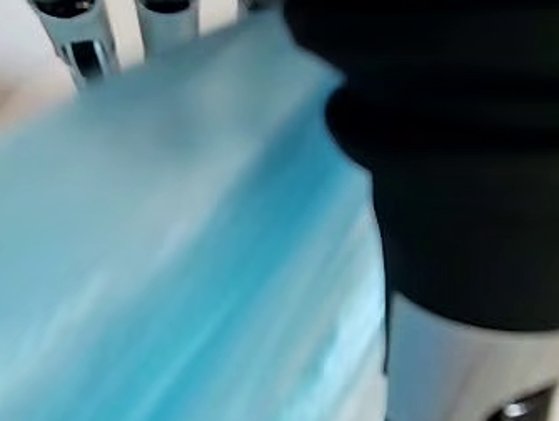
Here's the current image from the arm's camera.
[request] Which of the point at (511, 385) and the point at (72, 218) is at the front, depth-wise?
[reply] the point at (511, 385)
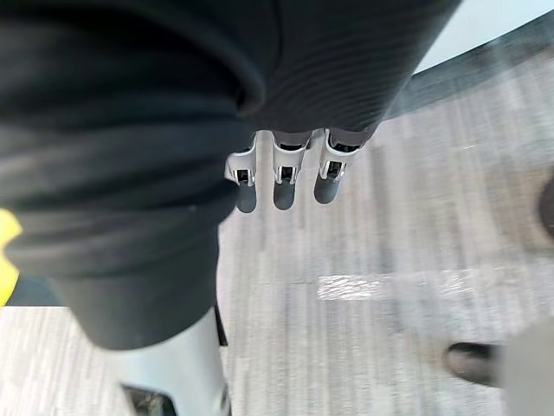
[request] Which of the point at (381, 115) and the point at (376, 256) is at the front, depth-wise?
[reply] the point at (381, 115)
